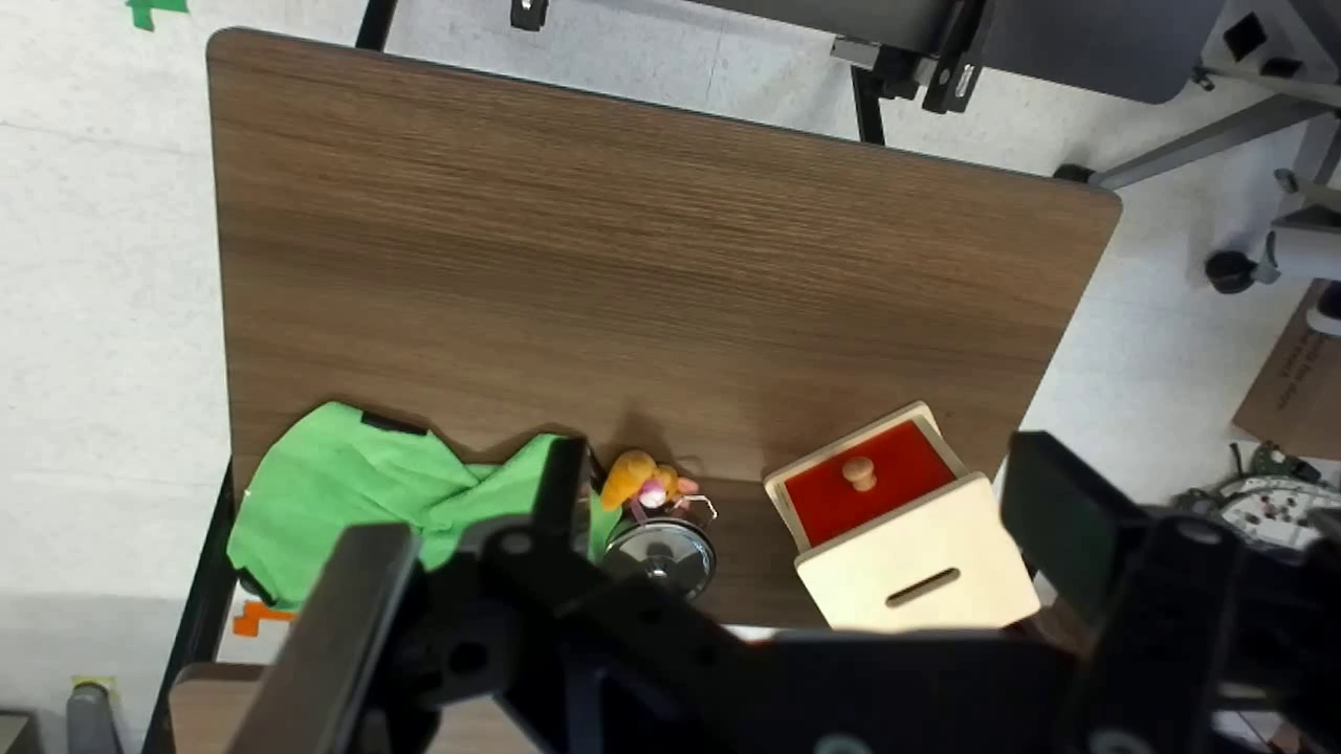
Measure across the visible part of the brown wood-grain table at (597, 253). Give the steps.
True span ~ 63.6 cm
Opposite edges: (220, 259), (1105, 247)
Apparent span = sqrt((1105 - 220)**2 + (259 - 247)**2) = 885 px
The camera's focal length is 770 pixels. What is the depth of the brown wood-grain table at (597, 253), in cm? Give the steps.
Distance = focal length * true span / apparent span = 770 * 63.6 / 885 = 55.3 cm
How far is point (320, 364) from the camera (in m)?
0.578
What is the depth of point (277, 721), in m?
0.081
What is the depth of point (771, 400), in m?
0.614
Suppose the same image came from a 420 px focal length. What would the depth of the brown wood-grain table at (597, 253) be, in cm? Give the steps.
Distance = focal length * true span / apparent span = 420 * 63.6 / 885 = 30.2 cm
